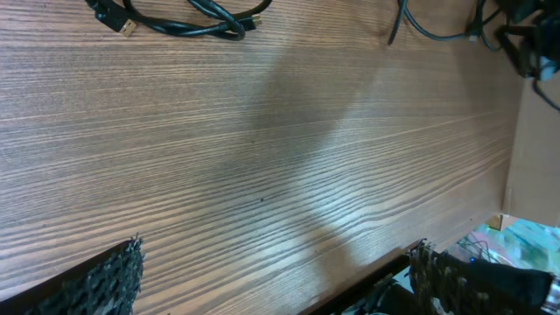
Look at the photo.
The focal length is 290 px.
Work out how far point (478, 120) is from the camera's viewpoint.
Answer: 571 millimeters
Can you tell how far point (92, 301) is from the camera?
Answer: 71 millimeters
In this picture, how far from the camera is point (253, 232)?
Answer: 315 millimeters
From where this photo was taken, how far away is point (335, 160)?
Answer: 366 millimeters
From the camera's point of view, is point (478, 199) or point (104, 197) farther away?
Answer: Point (478, 199)
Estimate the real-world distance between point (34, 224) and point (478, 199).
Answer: 776 millimeters
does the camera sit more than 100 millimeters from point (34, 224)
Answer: Yes
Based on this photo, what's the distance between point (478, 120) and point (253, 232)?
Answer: 526 millimeters
